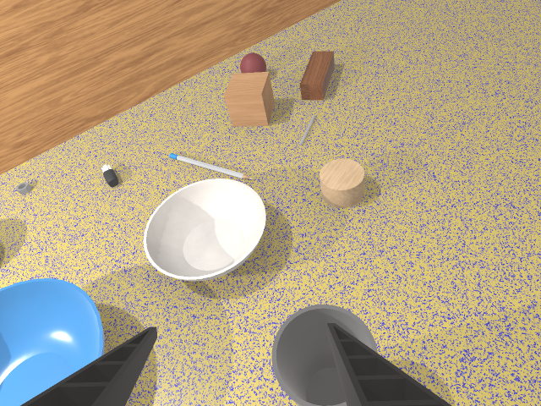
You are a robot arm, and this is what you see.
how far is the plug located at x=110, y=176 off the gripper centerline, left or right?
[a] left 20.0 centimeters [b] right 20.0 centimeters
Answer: a
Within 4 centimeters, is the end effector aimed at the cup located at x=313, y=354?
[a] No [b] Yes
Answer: a
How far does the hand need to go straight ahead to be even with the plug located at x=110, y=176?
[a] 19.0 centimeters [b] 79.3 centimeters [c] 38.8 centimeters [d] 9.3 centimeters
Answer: c
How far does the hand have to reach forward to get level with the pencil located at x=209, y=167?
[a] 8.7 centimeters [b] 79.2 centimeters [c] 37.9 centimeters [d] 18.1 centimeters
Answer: c
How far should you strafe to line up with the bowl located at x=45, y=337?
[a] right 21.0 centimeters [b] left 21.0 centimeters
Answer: b
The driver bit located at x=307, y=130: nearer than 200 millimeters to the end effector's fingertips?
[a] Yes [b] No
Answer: b
